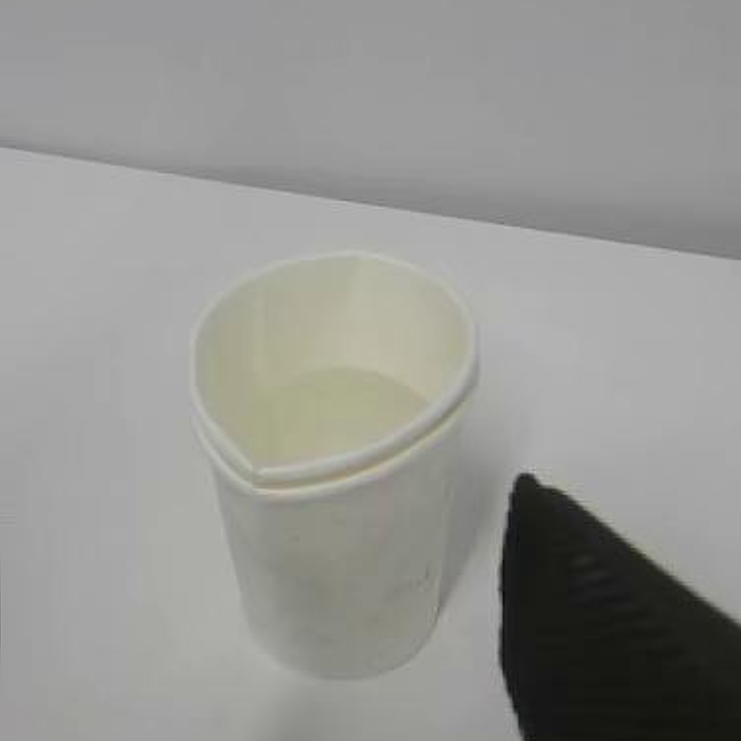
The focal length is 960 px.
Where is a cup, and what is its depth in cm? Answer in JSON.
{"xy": [334, 361], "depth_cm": 26.4}
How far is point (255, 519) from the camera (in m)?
0.208
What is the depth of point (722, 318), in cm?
35.9
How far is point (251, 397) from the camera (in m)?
0.255
